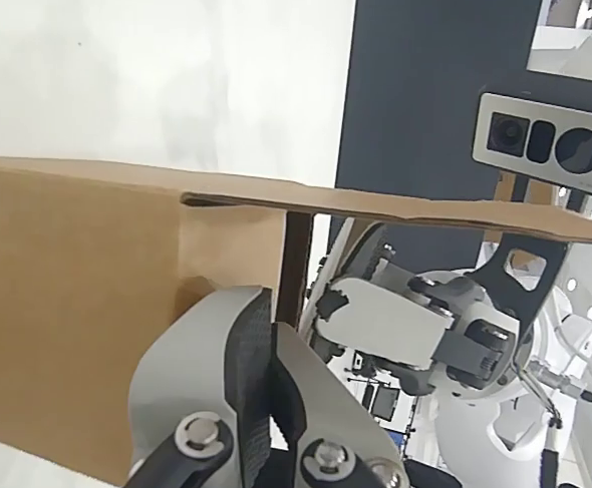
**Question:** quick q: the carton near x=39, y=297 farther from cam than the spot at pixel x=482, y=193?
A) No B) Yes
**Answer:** A) No

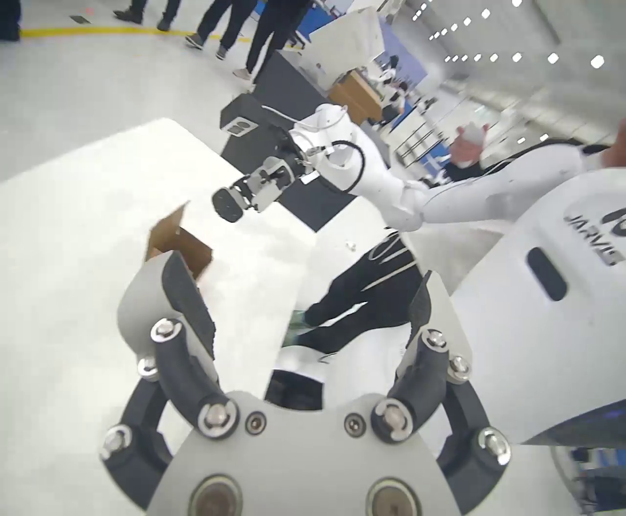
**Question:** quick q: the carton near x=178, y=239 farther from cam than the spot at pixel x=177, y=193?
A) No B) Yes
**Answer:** A) No

